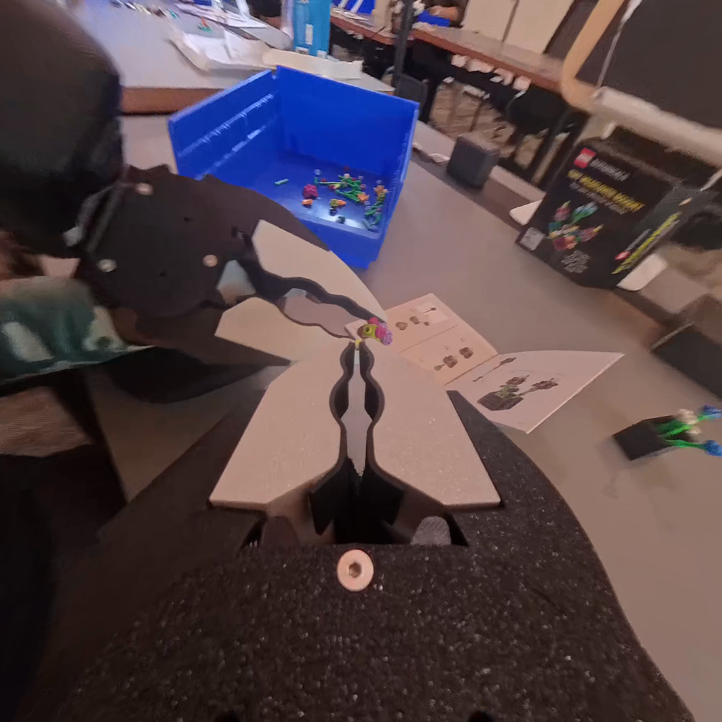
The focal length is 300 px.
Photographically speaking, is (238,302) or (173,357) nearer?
(238,302)

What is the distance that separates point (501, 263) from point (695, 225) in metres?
1.520

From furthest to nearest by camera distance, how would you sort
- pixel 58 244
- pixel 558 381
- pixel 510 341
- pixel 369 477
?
pixel 510 341 → pixel 558 381 → pixel 58 244 → pixel 369 477

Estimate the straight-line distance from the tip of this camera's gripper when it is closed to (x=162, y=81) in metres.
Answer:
0.665

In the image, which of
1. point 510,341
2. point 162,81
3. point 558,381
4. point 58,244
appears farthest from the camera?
point 162,81

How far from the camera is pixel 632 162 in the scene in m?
0.328

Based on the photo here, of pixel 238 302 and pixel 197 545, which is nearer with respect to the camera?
pixel 197 545

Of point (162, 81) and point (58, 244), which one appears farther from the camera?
point (162, 81)

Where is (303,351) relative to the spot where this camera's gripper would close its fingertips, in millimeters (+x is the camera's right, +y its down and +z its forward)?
(-30, 2, 25)

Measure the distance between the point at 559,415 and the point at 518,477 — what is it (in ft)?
0.827

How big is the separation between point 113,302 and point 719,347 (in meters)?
0.506

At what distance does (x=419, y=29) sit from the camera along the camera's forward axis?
161.5cm

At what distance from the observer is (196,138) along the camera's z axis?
0.298 metres

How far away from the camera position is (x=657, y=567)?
21.1 cm

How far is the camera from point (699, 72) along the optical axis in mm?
336

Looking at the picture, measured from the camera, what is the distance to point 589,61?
39.3cm

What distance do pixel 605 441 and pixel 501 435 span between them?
0.263m

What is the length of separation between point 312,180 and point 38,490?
0.461 m

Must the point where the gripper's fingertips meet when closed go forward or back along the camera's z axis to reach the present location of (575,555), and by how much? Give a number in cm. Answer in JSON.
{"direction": "back", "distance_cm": 8.9}

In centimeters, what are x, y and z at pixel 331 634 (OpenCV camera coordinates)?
(-0.4, 3.9, 4.3)

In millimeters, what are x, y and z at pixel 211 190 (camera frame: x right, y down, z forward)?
(-77, -88, 156)

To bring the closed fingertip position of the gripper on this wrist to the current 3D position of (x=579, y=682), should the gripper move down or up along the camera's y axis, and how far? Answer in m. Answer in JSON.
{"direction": "down", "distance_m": 0.050}

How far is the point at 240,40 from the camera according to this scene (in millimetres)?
687

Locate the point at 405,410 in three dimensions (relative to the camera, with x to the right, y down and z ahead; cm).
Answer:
(1.3, 1.4, 8.8)

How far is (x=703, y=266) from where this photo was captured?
7.283ft

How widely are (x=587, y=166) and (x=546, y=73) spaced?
1.559 meters

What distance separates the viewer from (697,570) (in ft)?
0.704
